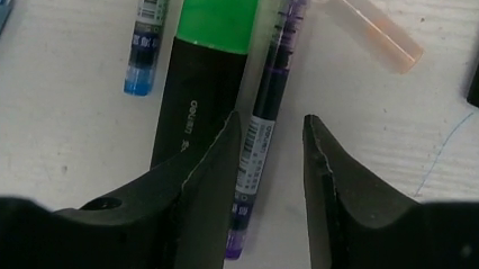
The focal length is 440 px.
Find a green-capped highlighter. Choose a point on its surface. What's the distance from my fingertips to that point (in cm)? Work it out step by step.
Where the fingertips would meet: pixel (270, 126), depth ≈ 14.9 cm
Green-capped highlighter: pixel (210, 48), depth ≈ 15.6 cm
Ahead = object depth - fingertip depth = 15.6 - 14.9 = 0.7 cm
Right of the fingertips ≈ -2.1 cm
Down from the fingertips ≈ -2.7 cm
Distance = sqrt(ahead^2 + right^2 + down^2) = sqrt(0.7^2 + (-2.1)^2 + (-2.7)^2) = 3.5 cm
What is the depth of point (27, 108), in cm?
17.8
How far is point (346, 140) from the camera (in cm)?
17.1
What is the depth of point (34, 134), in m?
0.18
